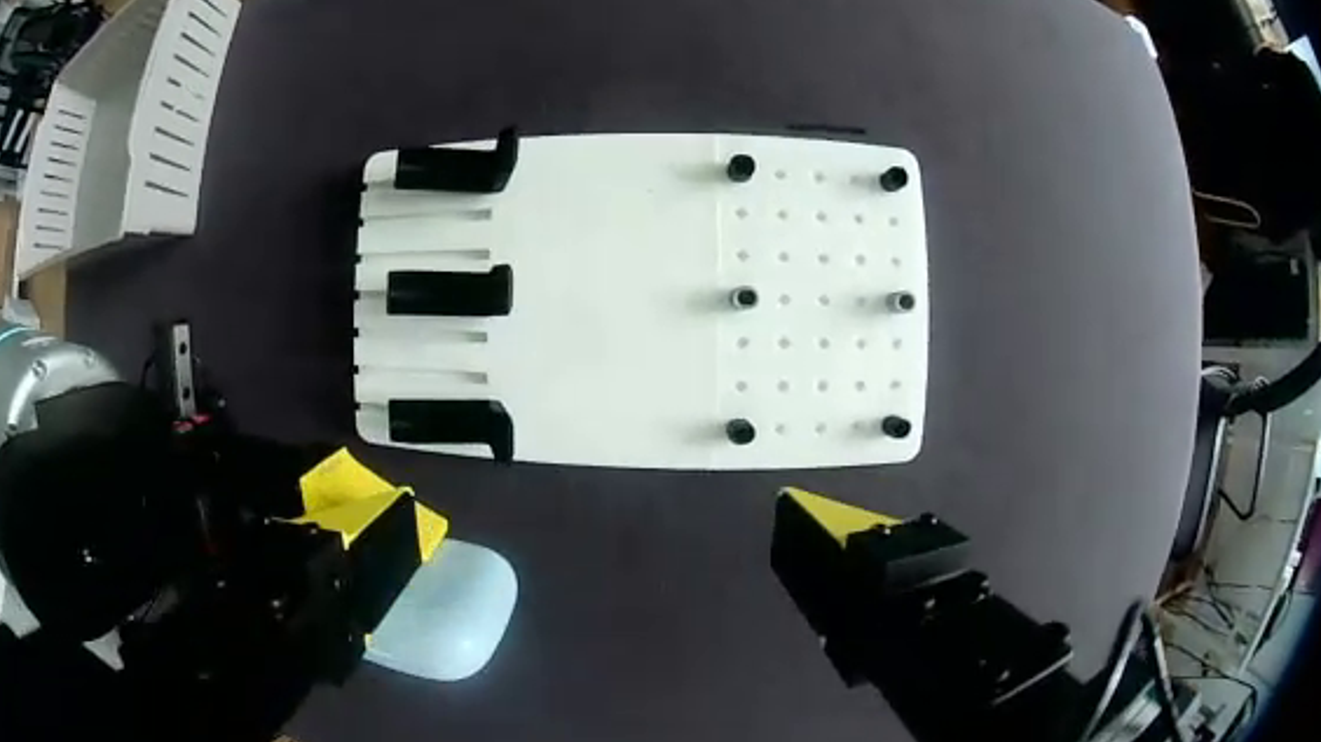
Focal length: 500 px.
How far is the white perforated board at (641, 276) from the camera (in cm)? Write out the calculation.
True size: about 15.8 cm
Edge pixels: (641, 136), (641, 466)
Size in pixels = 466 - 136 = 330 px
Distance = focal length * true size / size in pixels = 500 * 15.8 / 330 = 23.9 cm
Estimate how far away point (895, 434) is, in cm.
20.6
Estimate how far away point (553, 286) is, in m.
0.231
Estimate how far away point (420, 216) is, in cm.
23.8
